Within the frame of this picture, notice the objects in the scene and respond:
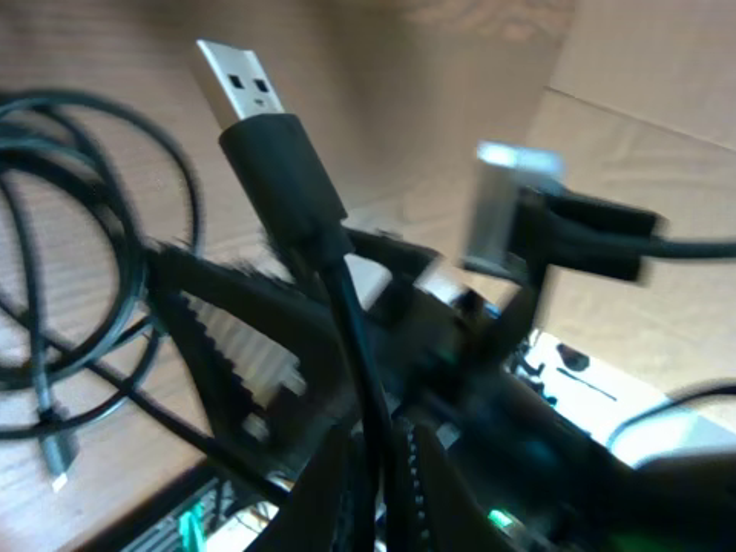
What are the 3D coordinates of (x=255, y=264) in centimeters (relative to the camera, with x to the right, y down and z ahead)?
(-8.5, -0.9, 37.9)

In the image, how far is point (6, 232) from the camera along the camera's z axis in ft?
0.729

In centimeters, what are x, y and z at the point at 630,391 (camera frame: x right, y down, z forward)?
(48.1, 21.2, 89.1)

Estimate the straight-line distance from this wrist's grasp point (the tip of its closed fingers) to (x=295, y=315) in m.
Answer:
0.051

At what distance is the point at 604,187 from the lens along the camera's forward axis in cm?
80.0

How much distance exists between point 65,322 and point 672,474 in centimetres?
28.1

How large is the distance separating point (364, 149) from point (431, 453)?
38.0cm

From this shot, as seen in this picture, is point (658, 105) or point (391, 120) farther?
point (658, 105)

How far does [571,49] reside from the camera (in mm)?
769

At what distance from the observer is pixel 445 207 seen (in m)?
0.675

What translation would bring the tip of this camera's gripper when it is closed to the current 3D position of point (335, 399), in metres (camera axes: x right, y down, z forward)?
(-0.010, -0.002, 0.033)

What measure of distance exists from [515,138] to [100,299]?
69.1 cm

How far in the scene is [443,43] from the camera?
1.510 feet

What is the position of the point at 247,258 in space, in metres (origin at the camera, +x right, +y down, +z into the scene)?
(-0.089, -0.013, 0.371)

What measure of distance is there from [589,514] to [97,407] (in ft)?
0.943

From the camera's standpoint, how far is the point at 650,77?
2.351 feet

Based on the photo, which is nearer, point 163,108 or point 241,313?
point 241,313

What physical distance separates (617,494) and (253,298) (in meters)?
0.122

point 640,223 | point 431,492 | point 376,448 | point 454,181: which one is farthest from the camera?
point 454,181

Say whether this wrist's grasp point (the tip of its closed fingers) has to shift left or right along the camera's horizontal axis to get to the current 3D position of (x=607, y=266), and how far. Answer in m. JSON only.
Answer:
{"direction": "right", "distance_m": 0.065}

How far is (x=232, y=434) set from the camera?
150 millimetres

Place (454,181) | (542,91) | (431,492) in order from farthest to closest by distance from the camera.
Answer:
(542,91), (454,181), (431,492)

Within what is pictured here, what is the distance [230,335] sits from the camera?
6.02 inches

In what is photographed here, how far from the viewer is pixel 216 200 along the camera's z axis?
317 millimetres

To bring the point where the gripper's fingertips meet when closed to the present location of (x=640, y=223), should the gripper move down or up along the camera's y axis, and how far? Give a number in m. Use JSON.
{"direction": "up", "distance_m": 0.049}

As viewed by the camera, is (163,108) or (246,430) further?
(163,108)

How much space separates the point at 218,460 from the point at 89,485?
0.259 m
